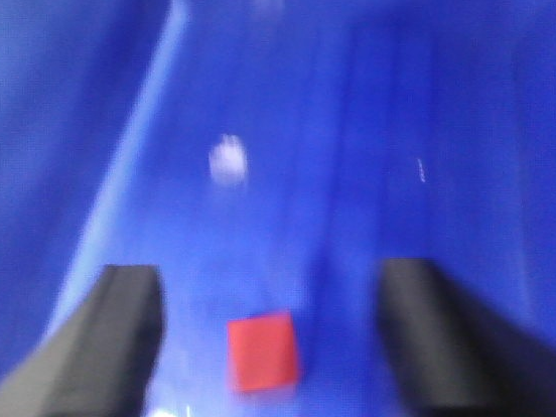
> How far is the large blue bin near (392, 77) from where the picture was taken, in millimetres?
406 millimetres.
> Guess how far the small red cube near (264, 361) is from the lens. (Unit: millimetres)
291 millimetres.
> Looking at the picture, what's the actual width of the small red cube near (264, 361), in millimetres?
40 millimetres.
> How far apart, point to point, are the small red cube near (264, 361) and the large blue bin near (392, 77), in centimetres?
24.1 centimetres.
